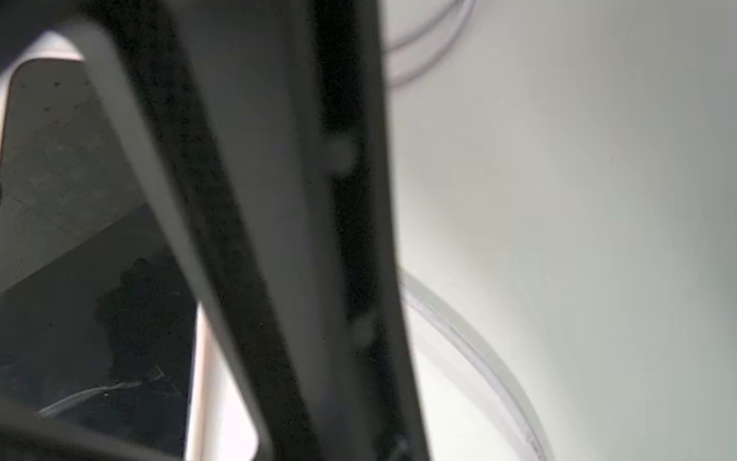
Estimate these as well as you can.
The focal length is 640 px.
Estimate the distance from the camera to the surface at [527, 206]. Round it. 0.25 m.
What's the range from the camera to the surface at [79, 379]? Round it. 0.21 m.
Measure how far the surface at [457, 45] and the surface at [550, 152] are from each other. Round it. 0.05 m.
